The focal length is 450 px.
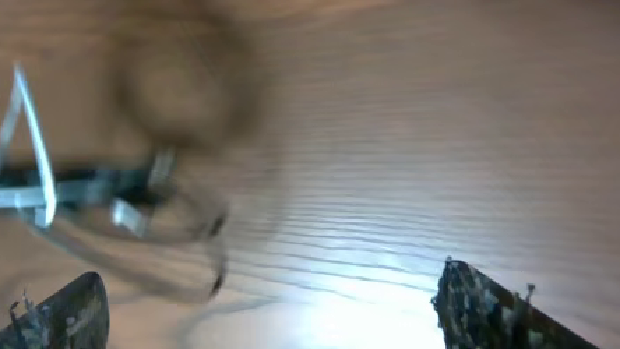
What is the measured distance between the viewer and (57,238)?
1.213 feet

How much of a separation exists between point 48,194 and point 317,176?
0.244m

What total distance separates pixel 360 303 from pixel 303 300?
0.122 feet

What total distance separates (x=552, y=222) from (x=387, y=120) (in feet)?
0.318

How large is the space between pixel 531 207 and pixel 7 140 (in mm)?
408

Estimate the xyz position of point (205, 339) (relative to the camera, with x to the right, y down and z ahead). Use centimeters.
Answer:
(-7.6, 11.9, 32.7)

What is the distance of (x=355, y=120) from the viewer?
269 mm

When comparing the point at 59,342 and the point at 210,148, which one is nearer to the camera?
the point at 59,342

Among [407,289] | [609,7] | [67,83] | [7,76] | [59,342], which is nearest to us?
[59,342]

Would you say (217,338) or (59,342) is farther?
(217,338)

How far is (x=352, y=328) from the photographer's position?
0.287 m

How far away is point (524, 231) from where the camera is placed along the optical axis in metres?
0.247

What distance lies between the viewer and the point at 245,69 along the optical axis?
0.289 m

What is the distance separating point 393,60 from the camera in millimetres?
257

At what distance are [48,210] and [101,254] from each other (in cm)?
6.8

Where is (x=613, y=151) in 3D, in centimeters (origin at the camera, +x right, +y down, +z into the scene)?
(14.3, -1.1, 22.9)

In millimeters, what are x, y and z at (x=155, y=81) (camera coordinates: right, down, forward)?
(-112, -67, 314)

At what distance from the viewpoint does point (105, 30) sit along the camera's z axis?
12.78 inches

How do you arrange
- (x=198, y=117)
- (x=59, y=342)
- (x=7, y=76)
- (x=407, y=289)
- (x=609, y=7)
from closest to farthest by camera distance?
(x=59, y=342) < (x=609, y=7) < (x=407, y=289) < (x=198, y=117) < (x=7, y=76)

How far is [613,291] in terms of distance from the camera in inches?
9.34

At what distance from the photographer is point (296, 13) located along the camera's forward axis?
0.272 metres

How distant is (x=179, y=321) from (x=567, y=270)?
0.825 ft

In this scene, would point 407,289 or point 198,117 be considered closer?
point 407,289
